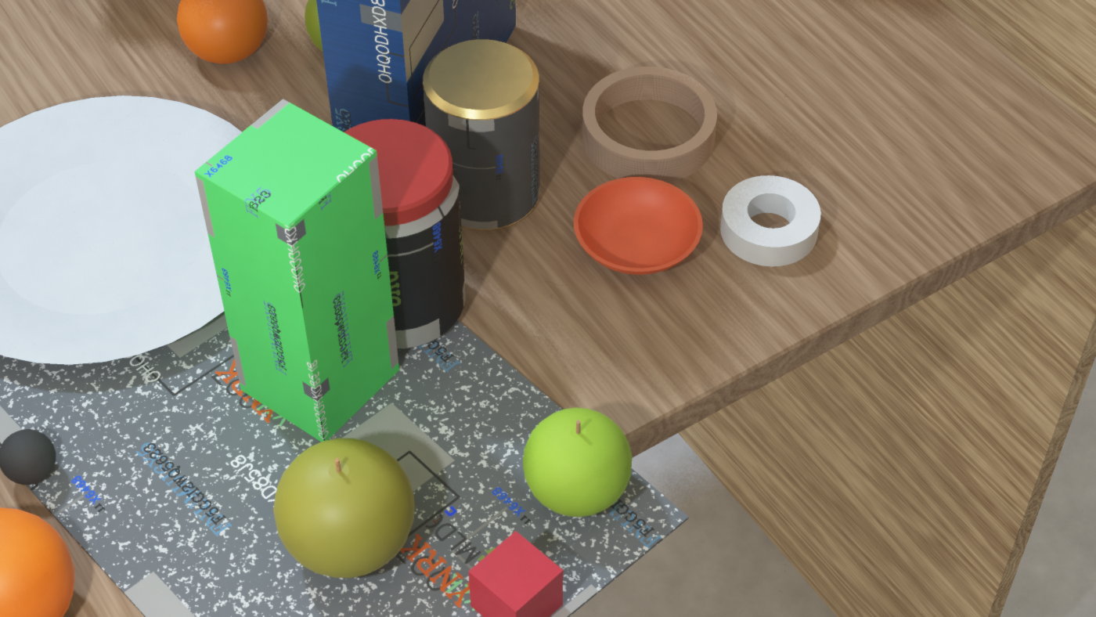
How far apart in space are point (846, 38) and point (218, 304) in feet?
1.67

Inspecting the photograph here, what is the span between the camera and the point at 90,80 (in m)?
1.31

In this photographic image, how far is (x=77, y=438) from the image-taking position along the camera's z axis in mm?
1099

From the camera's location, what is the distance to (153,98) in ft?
4.16

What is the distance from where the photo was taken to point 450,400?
111.7 cm

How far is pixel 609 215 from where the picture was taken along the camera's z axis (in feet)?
3.98

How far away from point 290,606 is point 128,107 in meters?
0.42

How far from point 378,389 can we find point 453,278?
0.273 ft

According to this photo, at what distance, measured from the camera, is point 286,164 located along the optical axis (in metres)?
0.98

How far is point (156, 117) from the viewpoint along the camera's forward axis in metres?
1.26

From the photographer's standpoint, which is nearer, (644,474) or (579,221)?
(579,221)

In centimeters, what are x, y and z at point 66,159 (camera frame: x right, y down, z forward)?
(-33.1, -10.2, 124.4)

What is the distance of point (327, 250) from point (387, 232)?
0.07 metres

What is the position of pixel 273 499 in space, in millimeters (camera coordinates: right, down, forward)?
(-162, 113, 1070)

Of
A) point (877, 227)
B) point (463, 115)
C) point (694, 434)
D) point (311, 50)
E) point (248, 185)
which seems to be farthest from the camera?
point (694, 434)

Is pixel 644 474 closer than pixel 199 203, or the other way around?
pixel 199 203

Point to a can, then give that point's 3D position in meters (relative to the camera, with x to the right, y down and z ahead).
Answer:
(488, 128), at (-0.038, -0.113, 1.135)

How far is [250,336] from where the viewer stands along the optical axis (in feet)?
3.49
